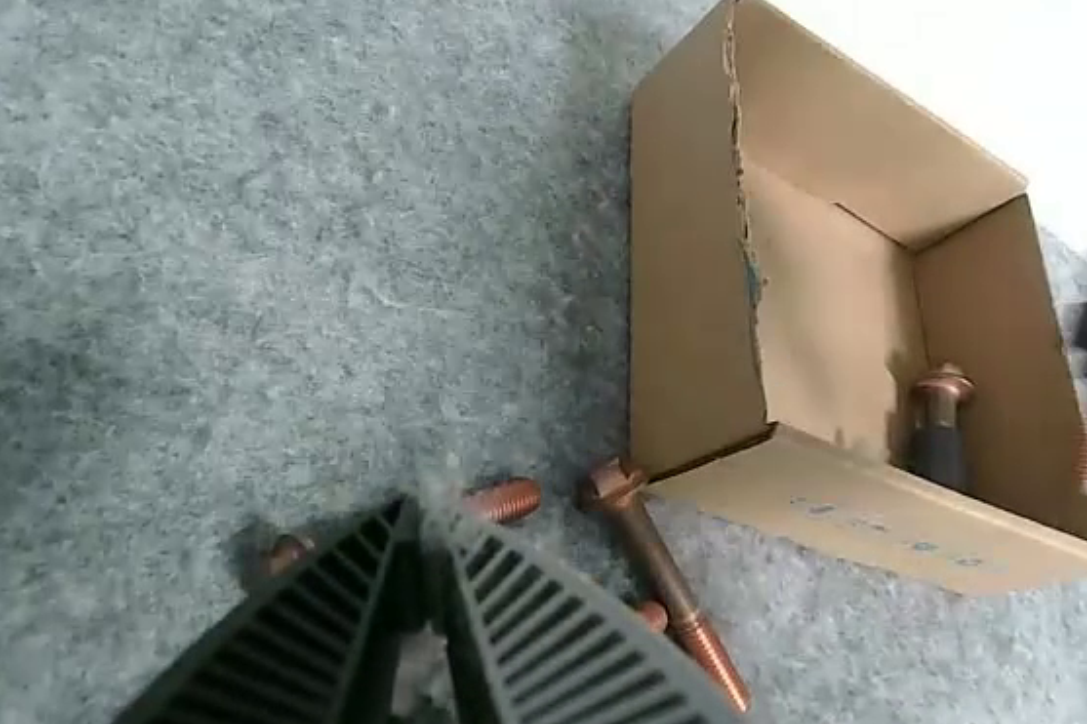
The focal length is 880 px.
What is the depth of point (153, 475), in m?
0.176
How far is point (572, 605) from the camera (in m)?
0.104
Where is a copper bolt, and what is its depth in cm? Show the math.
Pixel: (615, 484)
Edges: (599, 469), (747, 687)
Size in pixels = sqrt((747 - 599)**2 + (687 - 469)**2) = 263 px
Real size ~ 7.0 cm
Distance = focal length * real size / size in pixels = 880 * 7.0 / 263 = 23.4 cm
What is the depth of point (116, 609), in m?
0.163
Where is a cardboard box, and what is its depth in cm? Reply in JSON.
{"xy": [826, 244], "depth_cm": 33.7}
